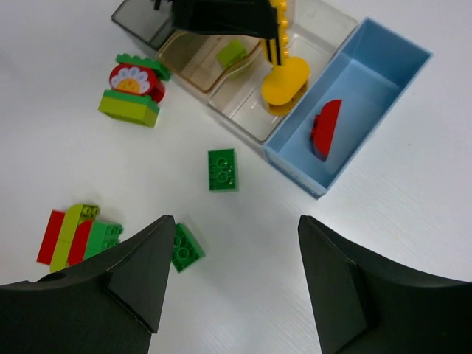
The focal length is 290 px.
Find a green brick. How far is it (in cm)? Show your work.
Pixel: (222, 160)
Endpoints: (221, 150), (223, 190)
Apparent span = √((223 − 221)² + (190 − 150)²) = 40 px
Real span ≈ 4.7 cm
Distance = focal length × real span / apparent span = 290 × 4.7 / 40 = 34.1 cm
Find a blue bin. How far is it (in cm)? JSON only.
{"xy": [376, 64], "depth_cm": 32.9}
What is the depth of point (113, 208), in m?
0.366
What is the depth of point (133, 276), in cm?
9.0
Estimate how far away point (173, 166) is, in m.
0.363
